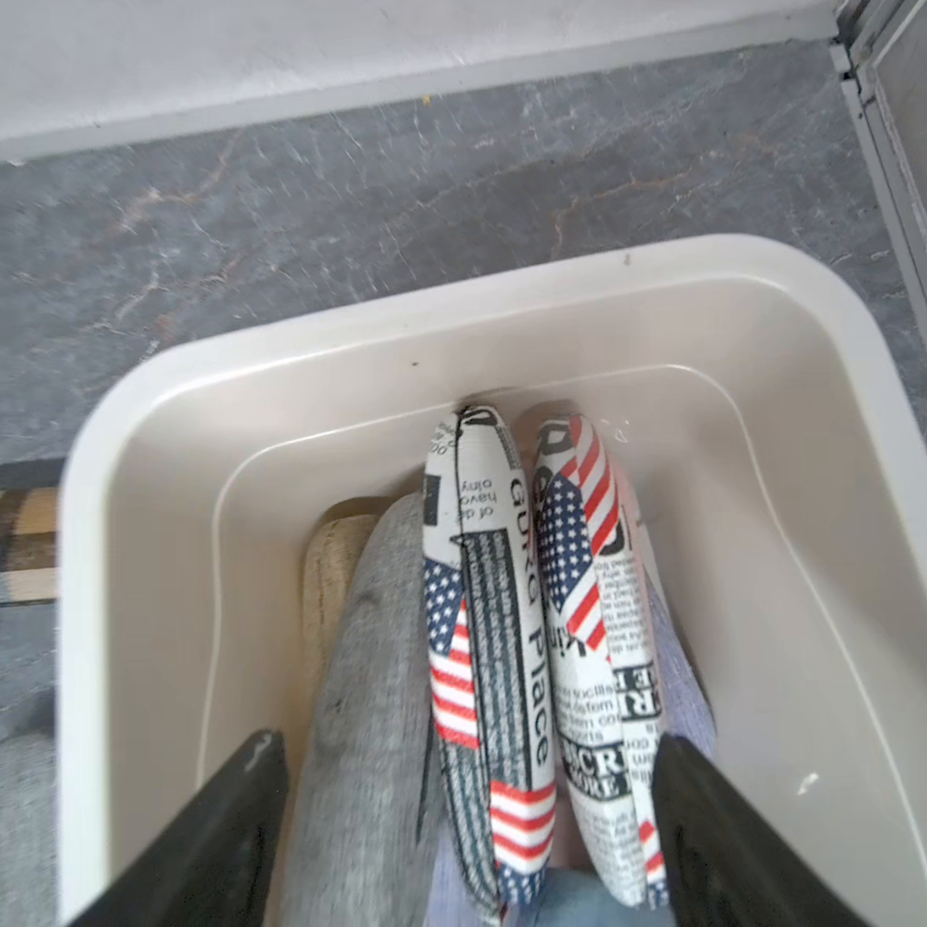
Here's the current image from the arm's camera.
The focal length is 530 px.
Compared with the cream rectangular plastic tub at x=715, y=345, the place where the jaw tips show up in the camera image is lower.
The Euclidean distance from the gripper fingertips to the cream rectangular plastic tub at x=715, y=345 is 0.143 m.
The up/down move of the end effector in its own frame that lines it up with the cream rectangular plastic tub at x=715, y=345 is 0.040 m up.
